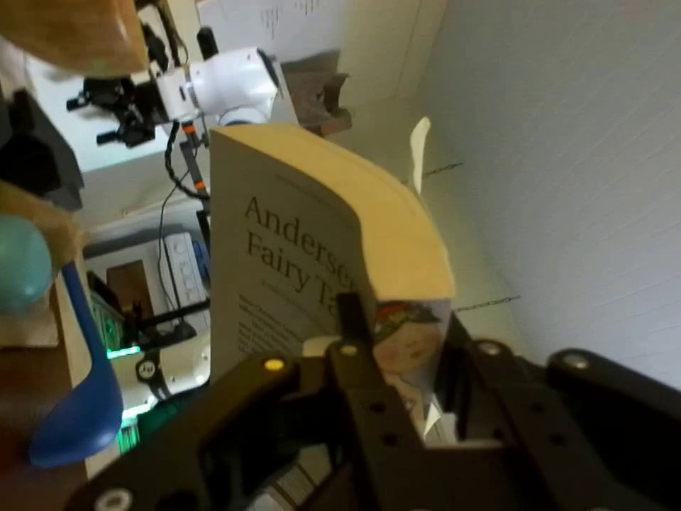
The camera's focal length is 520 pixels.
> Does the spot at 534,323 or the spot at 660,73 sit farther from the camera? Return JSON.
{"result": "spot at 534,323"}
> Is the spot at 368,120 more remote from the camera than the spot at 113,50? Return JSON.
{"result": true}
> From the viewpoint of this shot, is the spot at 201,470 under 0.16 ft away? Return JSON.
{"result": false}
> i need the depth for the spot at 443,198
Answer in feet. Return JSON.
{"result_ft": 10.6}
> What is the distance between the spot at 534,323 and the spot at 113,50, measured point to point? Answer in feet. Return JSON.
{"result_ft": 9.2}
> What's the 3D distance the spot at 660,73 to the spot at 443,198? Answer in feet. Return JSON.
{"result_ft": 4.8}
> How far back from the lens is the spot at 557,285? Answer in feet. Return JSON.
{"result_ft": 8.7}
